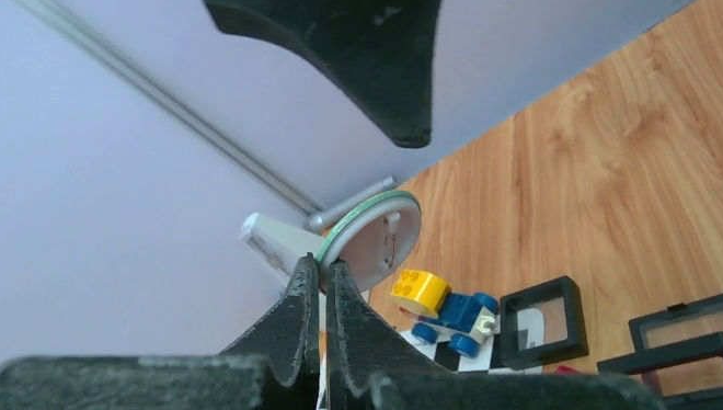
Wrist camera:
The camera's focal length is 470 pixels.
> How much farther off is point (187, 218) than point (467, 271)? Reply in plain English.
Something like 0.242 m.
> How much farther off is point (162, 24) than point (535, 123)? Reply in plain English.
Something like 0.132 m.
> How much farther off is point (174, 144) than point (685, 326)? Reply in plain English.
Something like 0.504 m.
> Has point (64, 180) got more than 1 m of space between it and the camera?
no
